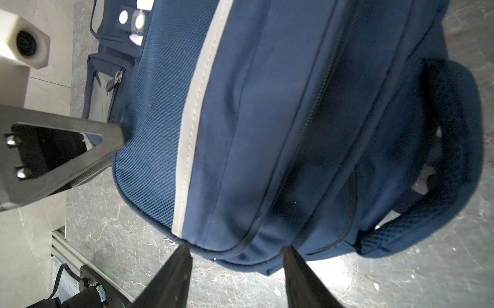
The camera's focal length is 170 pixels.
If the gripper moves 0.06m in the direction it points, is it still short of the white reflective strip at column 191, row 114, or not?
nope
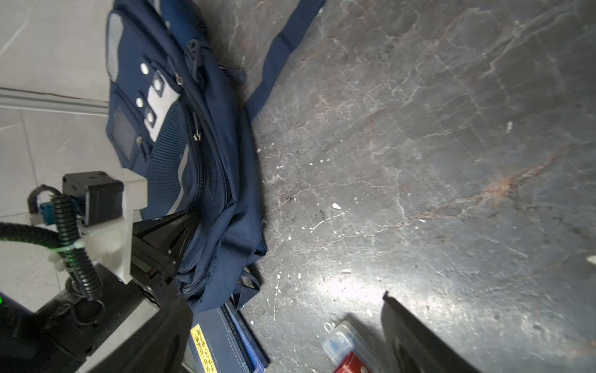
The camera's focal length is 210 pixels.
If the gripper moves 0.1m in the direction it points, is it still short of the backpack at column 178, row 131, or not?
yep
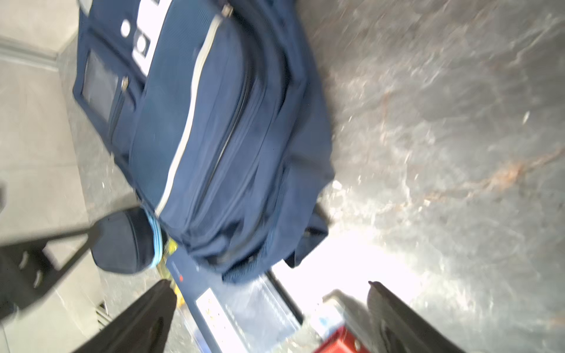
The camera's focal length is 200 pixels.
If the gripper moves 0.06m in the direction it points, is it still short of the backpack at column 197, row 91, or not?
yep
